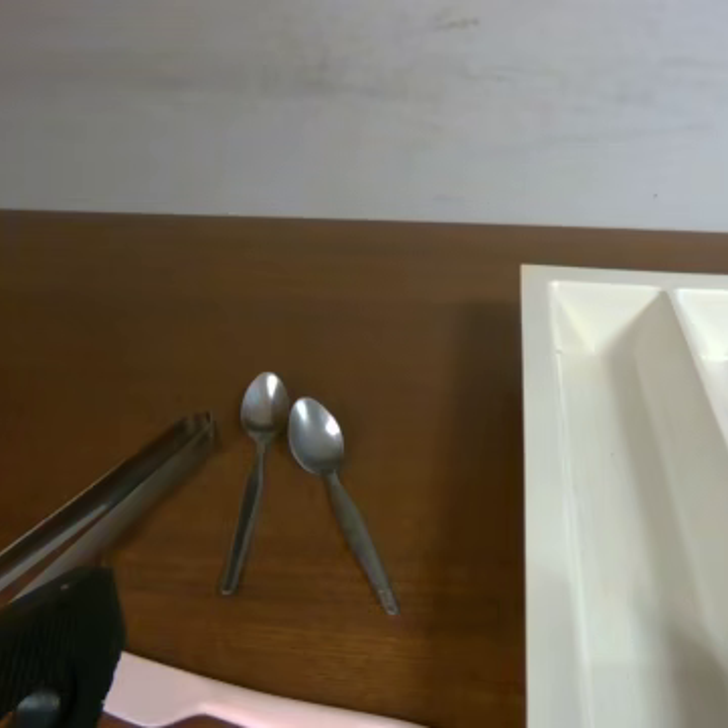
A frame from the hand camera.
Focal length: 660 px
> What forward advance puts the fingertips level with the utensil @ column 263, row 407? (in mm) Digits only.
257
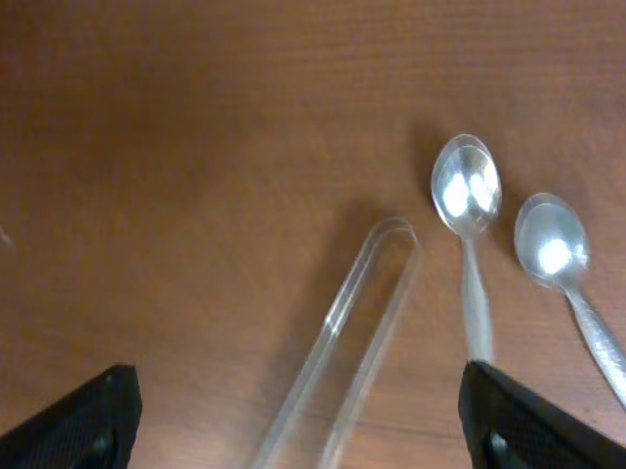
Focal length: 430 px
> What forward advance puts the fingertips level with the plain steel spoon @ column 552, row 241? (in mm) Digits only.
81
